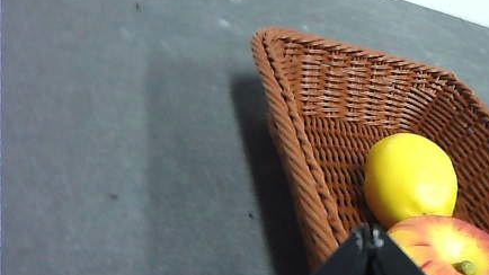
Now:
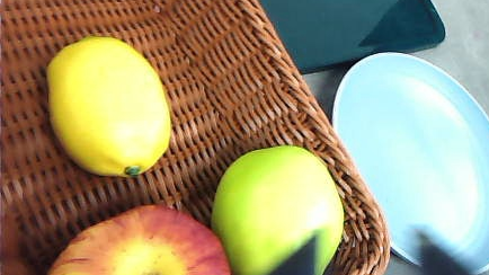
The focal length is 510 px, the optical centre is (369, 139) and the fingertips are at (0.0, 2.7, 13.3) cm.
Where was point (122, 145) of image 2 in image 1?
[422, 195]
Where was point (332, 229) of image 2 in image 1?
out of view
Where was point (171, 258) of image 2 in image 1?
[477, 249]
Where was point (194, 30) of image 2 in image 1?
[461, 170]
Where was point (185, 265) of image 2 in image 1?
out of view
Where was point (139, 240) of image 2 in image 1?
[449, 228]
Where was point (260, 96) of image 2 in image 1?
out of view
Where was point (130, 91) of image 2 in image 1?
[432, 161]
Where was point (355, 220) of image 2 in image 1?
out of view
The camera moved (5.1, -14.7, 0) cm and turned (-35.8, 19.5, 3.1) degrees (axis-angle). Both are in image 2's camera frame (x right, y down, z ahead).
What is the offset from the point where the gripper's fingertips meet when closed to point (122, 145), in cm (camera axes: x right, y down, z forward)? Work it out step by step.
In image 1: (422, 195)
Lens distortion: small
Without the rotation = (422, 195) rotated by (35.8, -19.5, -3.1) degrees = (228, -155)
Shift in y = -155 - 145 = -300 px
Pixels from centre = -155 - 139 = -294 px
Depth = (focal length · move down - pixels from centre · move ahead) / shift = (510 · (-14.7) - (-294) · 0) / (-300) = (-7497 - 0) / (-300) = -7497 / (-300) = 25.0 cm
Right of the camera = (x - centre x) · depth / focal length = (122 - 369) · 25.0 / 510 = -12.1 cm
Down from the camera = (y - centre y) · depth / focal length = (145 - 139) · 25.0 / 510 = 0.3 cm
Offset = (right, down, depth) - fingertips = (-12.1, 0.3, 25.0) - (0.0, 2.7, 13.3) = (-12.1, -2.4, 11.7) cm
Would closing now pinch that exact spot? no
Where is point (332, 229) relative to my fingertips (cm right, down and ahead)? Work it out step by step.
In image 1: out of view, so can't triangulate
Depth by eye ≈ 27.0 cm
Right of the camera = (x - centre x) · depth / focal length = (332 - 369) · 27.0 / 510 = -2.0 cm
Down from the camera = (y - centre y) · depth / focal length = (229 - 139) · 27.0 / 510 = 4.8 cm
Offset = (right, down, depth) - fingertips = (-2.0, 4.8, 27.0) - (0.0, 2.7, 13.3) = (-2.0, 2.1, 13.7) cm
Would closing now pinch that exact spot? no
